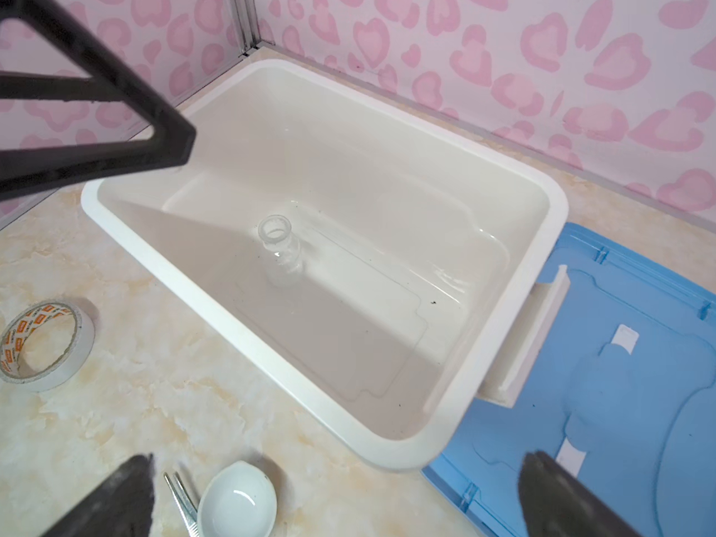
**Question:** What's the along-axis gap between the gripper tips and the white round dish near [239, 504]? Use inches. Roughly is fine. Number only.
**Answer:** 5

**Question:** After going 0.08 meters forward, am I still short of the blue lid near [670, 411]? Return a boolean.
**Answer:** True

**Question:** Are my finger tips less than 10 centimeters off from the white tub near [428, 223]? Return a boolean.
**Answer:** False

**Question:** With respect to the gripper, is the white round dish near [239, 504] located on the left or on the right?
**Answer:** left

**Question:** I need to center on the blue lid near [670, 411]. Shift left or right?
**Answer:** right

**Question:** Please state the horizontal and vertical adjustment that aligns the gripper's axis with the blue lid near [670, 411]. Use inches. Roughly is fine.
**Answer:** 12 right, then 7 down

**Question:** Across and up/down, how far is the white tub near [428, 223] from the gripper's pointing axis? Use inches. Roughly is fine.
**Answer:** 4 right, then 2 down

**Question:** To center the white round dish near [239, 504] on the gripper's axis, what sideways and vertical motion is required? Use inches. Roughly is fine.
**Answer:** 3 left, then 9 down

